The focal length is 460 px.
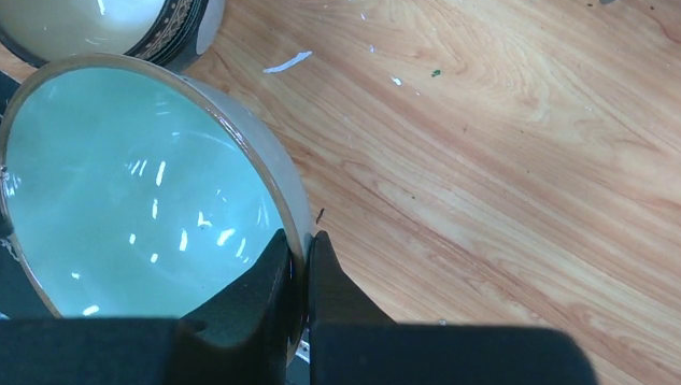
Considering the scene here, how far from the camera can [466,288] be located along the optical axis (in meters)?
0.311

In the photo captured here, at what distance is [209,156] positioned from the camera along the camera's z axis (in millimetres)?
171

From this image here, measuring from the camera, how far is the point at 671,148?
29.4 cm

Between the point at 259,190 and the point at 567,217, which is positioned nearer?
the point at 259,190

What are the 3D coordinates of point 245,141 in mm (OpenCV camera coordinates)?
(-25, -13, 121)

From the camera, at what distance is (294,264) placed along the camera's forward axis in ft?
0.397

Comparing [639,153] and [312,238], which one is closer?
[312,238]

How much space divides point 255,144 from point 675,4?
29.5 centimetres

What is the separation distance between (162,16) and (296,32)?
0.363ft

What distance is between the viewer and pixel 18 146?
0.487 ft

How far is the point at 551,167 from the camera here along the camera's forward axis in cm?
29.9

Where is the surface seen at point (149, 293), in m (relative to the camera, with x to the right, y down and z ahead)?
(-0.074, 0.039, 0.177)

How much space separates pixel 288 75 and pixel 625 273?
0.828ft

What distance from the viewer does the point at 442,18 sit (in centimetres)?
29.1

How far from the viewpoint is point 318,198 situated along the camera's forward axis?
1.013ft

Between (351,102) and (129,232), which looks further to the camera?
(351,102)

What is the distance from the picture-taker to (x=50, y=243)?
0.167 meters

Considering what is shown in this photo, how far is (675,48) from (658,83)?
0.073 feet

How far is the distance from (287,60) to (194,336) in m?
0.277

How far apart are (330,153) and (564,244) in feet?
0.531

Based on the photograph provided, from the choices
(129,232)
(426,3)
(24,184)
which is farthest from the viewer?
(426,3)

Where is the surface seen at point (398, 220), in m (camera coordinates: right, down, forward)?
(0.038, 0.019, 0.308)

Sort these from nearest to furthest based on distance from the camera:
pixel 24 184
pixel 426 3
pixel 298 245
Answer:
pixel 298 245 < pixel 24 184 < pixel 426 3
